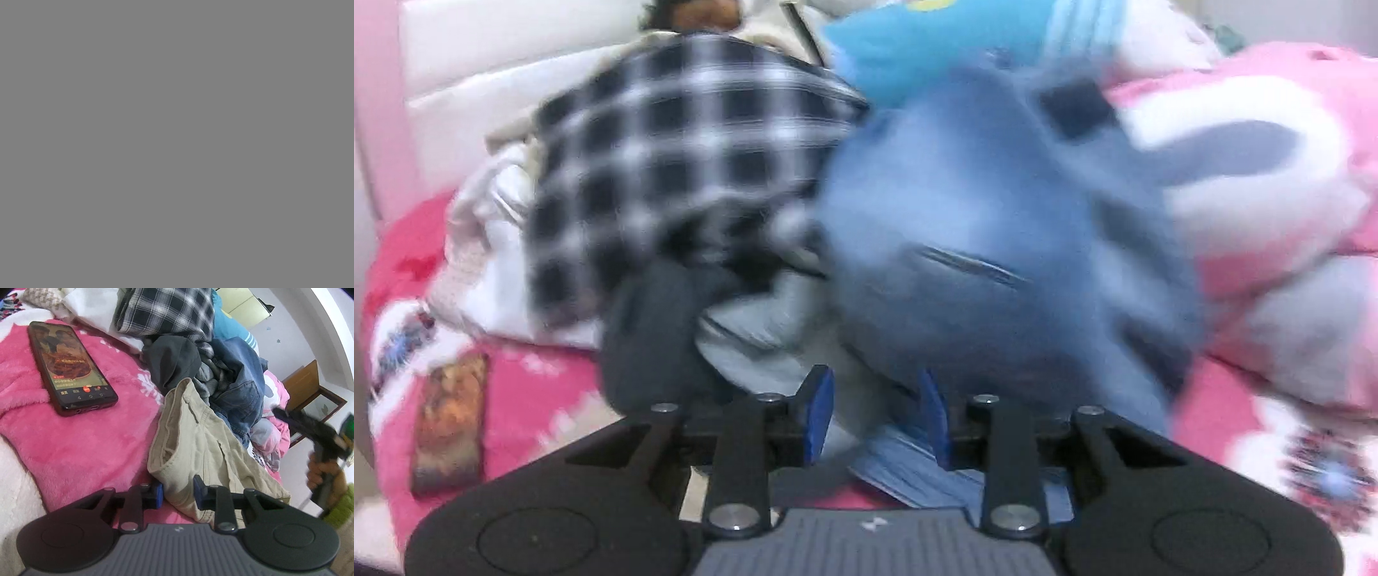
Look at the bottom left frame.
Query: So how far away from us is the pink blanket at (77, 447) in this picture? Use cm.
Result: 11.0 centimetres
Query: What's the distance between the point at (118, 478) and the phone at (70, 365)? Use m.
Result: 0.125 metres
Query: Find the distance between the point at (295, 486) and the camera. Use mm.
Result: 1614 millimetres
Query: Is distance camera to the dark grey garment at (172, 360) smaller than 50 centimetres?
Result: yep
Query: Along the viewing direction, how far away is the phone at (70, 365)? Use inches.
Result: 5.2 inches
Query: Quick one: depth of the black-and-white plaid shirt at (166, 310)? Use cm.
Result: 24.1 centimetres
